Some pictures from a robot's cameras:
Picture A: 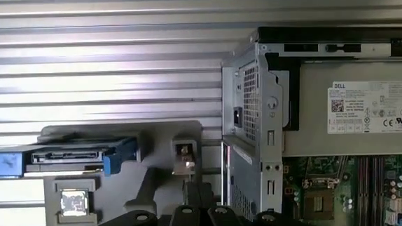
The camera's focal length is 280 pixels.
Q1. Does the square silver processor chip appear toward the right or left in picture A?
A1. left

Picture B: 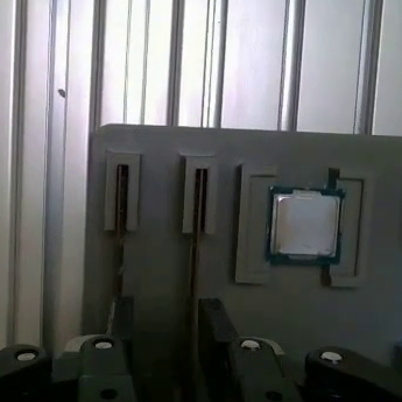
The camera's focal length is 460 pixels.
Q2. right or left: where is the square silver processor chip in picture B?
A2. right

